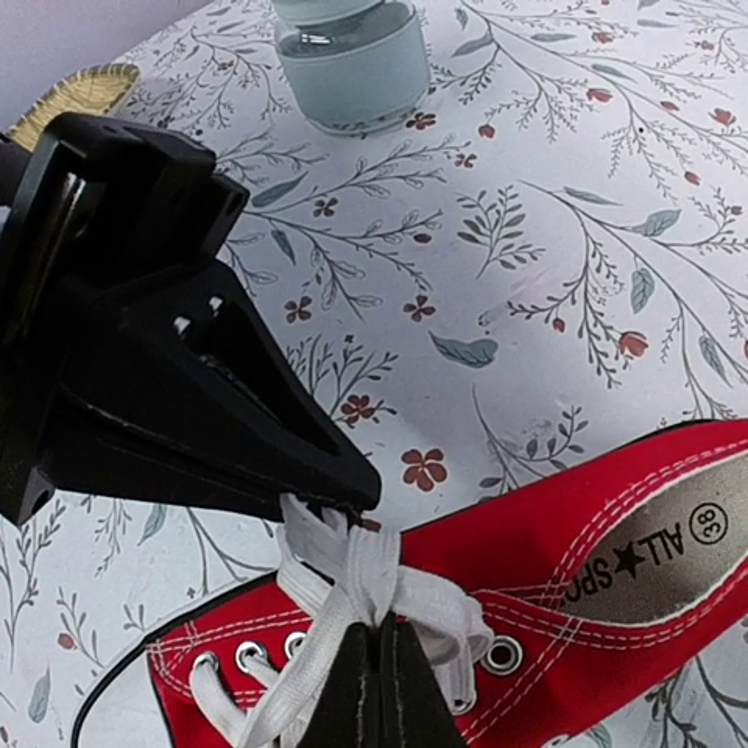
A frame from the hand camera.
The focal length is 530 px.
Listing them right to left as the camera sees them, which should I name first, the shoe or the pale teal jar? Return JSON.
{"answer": "the shoe"}
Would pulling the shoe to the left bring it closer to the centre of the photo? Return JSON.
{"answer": "yes"}
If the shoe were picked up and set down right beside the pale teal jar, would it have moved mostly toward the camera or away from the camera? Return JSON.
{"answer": "away from the camera"}
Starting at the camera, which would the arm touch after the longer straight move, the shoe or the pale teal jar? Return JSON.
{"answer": "the pale teal jar"}
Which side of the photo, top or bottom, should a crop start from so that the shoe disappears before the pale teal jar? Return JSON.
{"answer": "bottom"}
